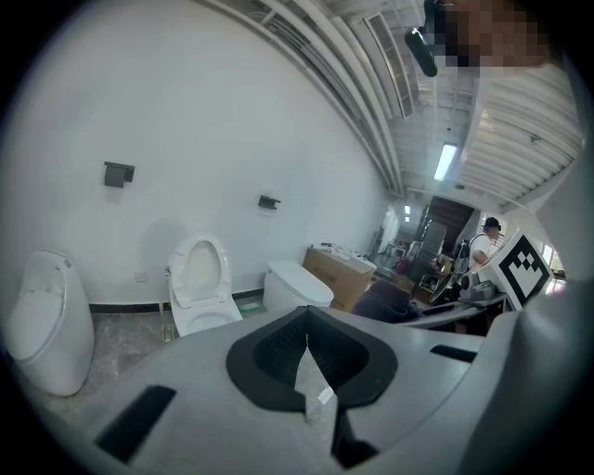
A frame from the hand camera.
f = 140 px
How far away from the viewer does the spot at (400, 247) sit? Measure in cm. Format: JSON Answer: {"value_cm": 414.1}
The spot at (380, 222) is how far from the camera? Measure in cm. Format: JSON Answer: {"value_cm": 417.6}
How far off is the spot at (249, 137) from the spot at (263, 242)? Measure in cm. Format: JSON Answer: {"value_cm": 95.9}
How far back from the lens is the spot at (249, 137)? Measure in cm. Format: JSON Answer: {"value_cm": 94.2}
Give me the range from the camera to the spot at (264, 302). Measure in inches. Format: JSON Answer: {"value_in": 54.9}
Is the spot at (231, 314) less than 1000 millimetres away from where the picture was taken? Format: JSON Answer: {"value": true}
